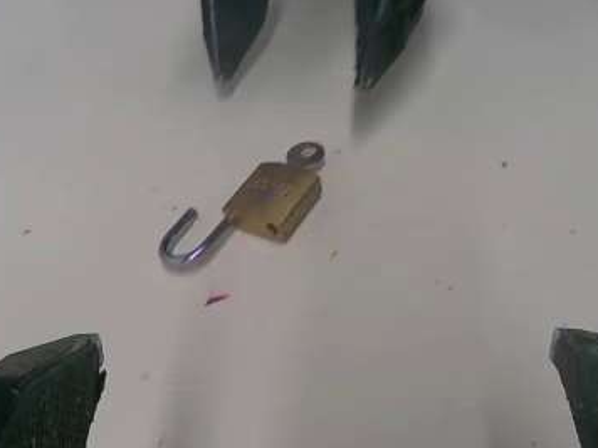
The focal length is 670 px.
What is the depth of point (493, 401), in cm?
15.7
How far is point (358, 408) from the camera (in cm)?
16.4
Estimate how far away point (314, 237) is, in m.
0.198
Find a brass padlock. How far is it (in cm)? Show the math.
Position in the image: (279, 193)
Edge pixels: (168, 267), (316, 176)
Span in pixels = sqrt((316 - 168)**2 + (267 - 176)**2) = 174 px
Real span ~ 5.4 cm
Distance from the camera = focal length * real span / span in pixels = 670 * 5.4 / 174 = 20.8 cm
